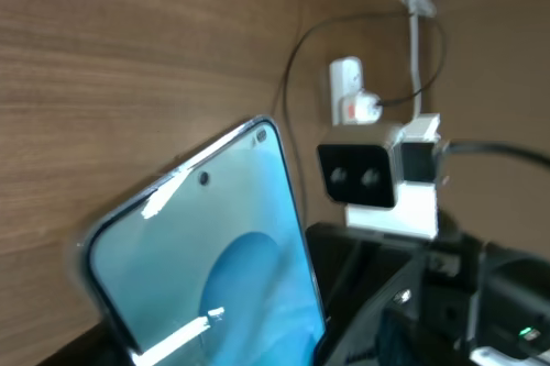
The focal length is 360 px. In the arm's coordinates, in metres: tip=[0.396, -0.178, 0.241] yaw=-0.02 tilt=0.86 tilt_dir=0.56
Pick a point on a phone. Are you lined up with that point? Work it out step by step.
Phone: at (198, 276)
Going straight down, the gripper lands at: (221, 310)
Gap right in the image ≈ -0.010 m
Gap up in the image ≈ 0.012 m
Image right, in the arm's axes = (cos(yaw), sin(yaw)) = (cos(-0.02), sin(-0.02)) = (1.000, -0.020)
Image up, in the arm's axes = (-sin(yaw), cos(yaw)) = (0.020, 1.000)
Move = gap right · image right + gap up · image up = -0.010 · (1.000, -0.020) + 0.012 · (0.020, 1.000) = (-0.010, 0.012) m
Target = tip + move = (0.396, -0.178) + (-0.010, 0.012) = (0.386, -0.166) m
Length of the move = √((-0.010)² + 0.012²) = 0.016 m
Lined up (within 0.02 m)? 0.016 < 0.02, so yes
